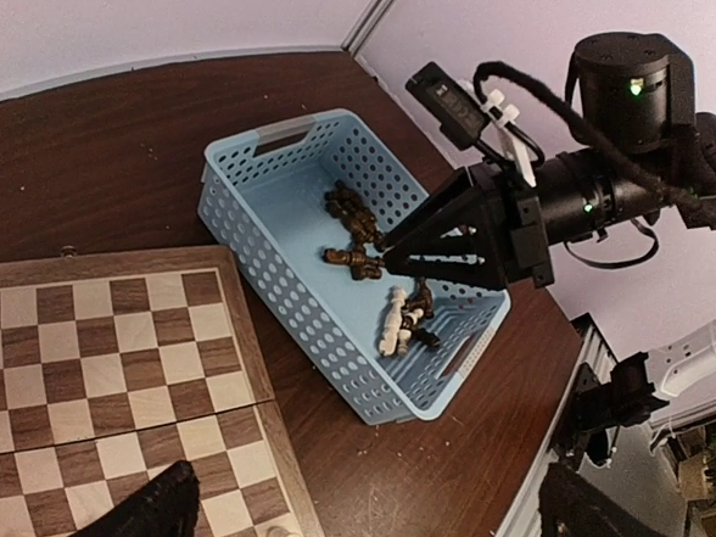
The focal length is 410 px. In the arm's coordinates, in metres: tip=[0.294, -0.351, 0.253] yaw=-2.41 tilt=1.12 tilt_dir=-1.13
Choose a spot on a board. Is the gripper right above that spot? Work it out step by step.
Board: pixel (116, 364)
Going straight down, the gripper lands at: (213, 504)
Error right in the picture: about -0.089 m
Error up in the picture: about 0.084 m
Picture right, in the arm's axes = (cos(yaw), sin(yaw)) = (cos(-2.41), sin(-2.41)) = (-0.744, -0.668)
Picture up, in the arm's axes = (-sin(yaw), cos(yaw)) = (0.668, -0.744)
Move = error right * picture right + error up * picture up = -0.089 * (-0.744, -0.668) + 0.084 * (0.668, -0.744) = (0.122, -0.003) m
Goal = tip + move = (0.294, -0.351) + (0.122, -0.003) = (0.416, -0.354) m
Distance to move = sqrt(0.122^2 + (-0.003)^2) = 0.122 m
Lined up (within 0.02 m)? 0.122 >= 0.02, so no
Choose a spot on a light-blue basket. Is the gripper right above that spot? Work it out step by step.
Light-blue basket: pixel (267, 184)
Going straight down, the gripper lands at: (213, 504)
Error right in the picture: about -0.003 m
Error up in the picture: about 0.328 m
Picture right, in the arm's axes = (cos(yaw), sin(yaw)) = (cos(-2.41), sin(-2.41)) = (-0.744, -0.668)
Picture up, in the arm's axes = (-sin(yaw), cos(yaw)) = (0.668, -0.744)
Move = error right * picture right + error up * picture up = -0.003 * (-0.744, -0.668) + 0.328 * (0.668, -0.744) = (0.221, -0.242) m
Goal = tip + move = (0.294, -0.351) + (0.221, -0.242) = (0.515, -0.593) m
Distance to move = sqrt(0.221^2 + (-0.242)^2) = 0.328 m
Lined up (within 0.02 m)? 0.328 >= 0.02, so no
